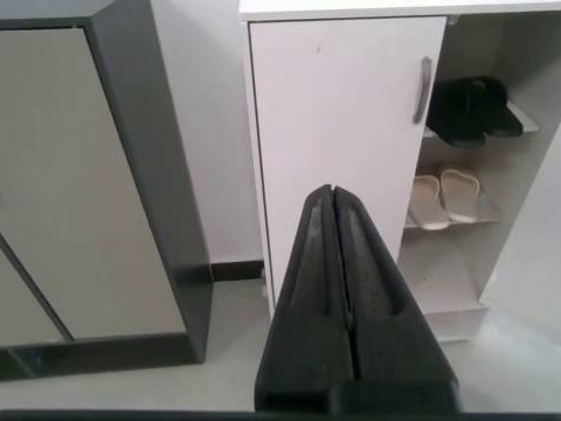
**Estimate the true distance between pixel (x=222, y=19) and pixel (x=388, y=54). (Unit: cm) No need to be exact. Format: JSON**
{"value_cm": 33}

**Estimate the true distance between pixel (x=175, y=59) and pixel (x=345, y=47). (Unit: cm) No need to be exact. Format: JSON**
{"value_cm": 36}

**Estimate the true distance between pixel (x=90, y=27) and pixel (x=468, y=80). (Unit: cm) No need to be exact. Format: JSON**
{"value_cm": 58}

**closest to cam between pixel (x=468, y=80) and pixel (x=345, y=47)? Format: JSON**
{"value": "pixel (x=345, y=47)"}

